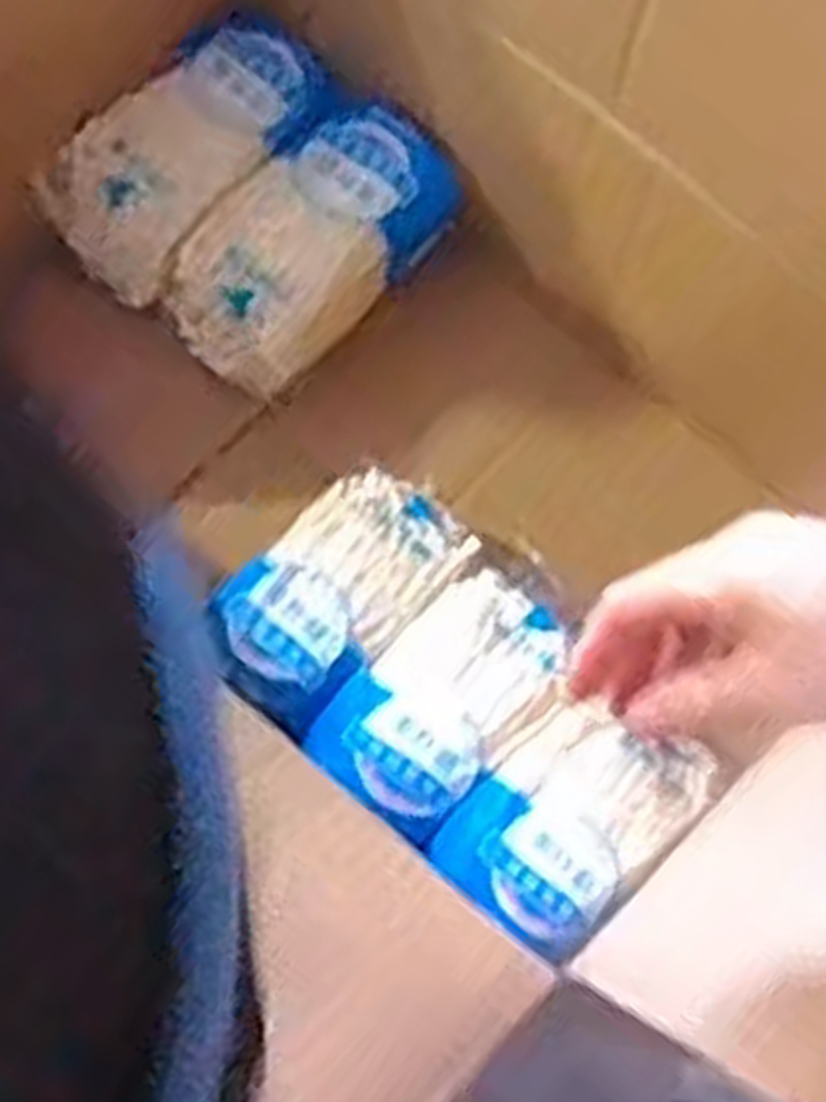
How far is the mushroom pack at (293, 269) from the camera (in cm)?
82.6
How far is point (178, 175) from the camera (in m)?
0.82
